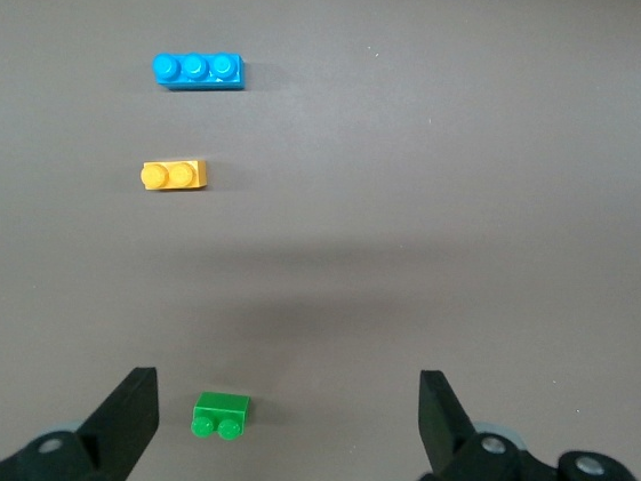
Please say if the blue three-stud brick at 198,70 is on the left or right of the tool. left
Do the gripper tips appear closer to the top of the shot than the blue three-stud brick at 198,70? nope
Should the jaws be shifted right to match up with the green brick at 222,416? nope
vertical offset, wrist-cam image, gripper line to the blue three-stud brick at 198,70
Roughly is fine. up by 19cm
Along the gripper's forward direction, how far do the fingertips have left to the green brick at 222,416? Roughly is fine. approximately 35cm
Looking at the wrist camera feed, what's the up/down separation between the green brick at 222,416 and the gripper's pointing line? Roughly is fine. down by 22cm
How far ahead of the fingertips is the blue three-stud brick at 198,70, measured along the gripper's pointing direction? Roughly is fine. approximately 34cm
